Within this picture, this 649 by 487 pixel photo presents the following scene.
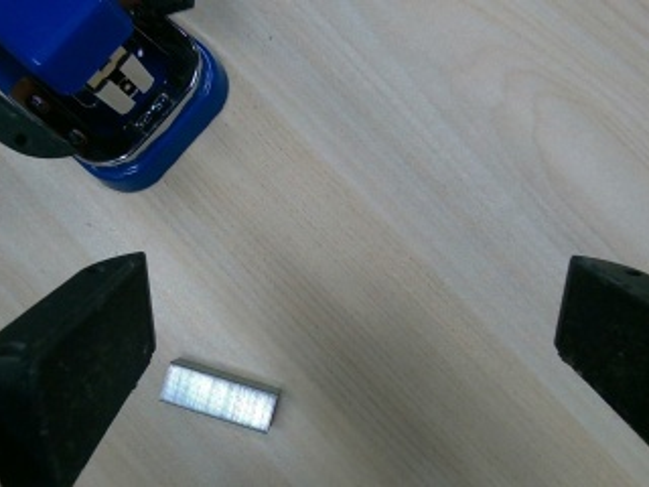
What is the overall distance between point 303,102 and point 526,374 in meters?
0.12

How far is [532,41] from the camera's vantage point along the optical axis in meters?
0.15

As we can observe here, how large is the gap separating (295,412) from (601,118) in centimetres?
14.2

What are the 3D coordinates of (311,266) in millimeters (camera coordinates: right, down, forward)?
(-5, 8, 147)

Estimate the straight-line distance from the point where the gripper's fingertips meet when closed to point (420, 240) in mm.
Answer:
44

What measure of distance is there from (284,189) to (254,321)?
4.5cm

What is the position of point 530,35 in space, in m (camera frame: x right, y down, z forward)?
(0.071, -0.072, 0.153)

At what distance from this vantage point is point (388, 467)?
141 mm

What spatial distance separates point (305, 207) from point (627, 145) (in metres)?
0.11

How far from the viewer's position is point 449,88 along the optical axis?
0.499 ft

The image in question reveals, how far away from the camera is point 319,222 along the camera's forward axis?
0.488 feet

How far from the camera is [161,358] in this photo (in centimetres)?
14.5

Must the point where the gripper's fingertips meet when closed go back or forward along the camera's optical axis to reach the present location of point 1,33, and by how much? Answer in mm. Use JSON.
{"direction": "back", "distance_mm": 19}

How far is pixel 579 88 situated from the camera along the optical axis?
151mm

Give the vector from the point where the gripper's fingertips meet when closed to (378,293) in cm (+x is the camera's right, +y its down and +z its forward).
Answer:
(1.1, 1.0, 3.4)

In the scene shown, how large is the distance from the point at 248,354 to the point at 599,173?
0.13m

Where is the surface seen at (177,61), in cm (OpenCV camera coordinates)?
(-4.6, -5.6, 13.6)

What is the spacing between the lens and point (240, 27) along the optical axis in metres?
0.16

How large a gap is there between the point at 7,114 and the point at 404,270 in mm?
116

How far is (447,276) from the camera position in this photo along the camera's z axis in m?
0.15

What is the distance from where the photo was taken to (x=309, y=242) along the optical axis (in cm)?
14.8

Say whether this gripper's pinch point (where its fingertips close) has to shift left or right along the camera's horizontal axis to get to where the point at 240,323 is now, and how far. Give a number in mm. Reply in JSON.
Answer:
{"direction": "left", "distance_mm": 35}
